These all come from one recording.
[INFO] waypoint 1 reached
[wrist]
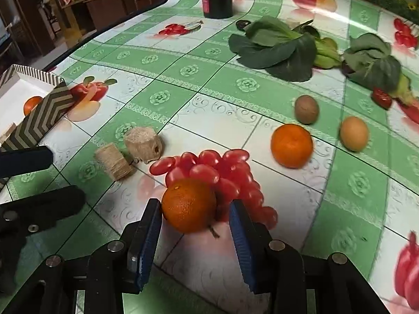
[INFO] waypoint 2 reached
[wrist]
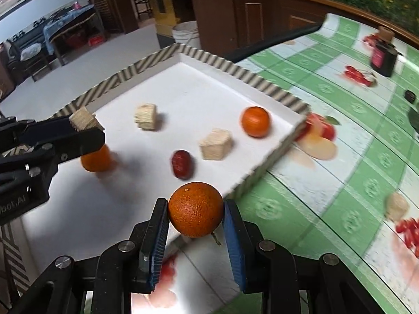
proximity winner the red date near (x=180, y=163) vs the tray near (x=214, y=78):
The red date.
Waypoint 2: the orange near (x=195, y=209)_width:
30 mm.
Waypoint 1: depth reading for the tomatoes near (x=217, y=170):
149 mm.
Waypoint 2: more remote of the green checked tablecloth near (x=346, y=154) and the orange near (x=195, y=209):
The green checked tablecloth.
